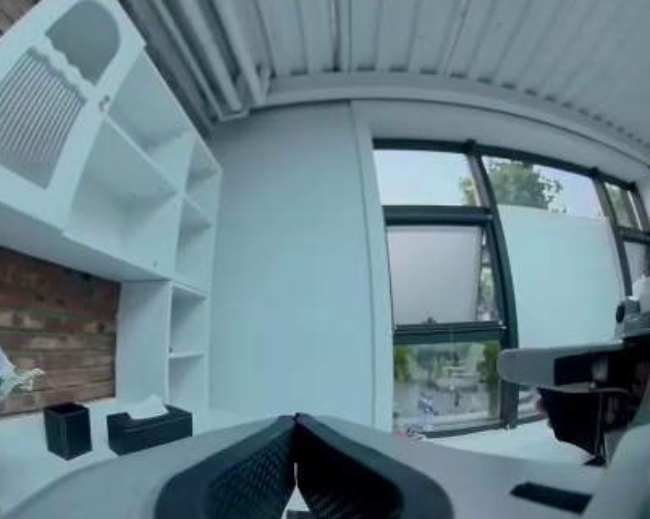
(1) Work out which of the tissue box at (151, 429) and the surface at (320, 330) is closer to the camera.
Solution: tissue box at (151, 429)
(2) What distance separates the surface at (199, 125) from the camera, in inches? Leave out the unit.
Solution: 59
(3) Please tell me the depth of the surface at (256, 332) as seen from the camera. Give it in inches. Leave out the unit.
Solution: 47
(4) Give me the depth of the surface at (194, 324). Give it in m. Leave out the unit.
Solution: 0.91
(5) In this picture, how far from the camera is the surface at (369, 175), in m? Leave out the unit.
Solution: 1.53
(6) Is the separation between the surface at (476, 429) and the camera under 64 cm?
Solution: no
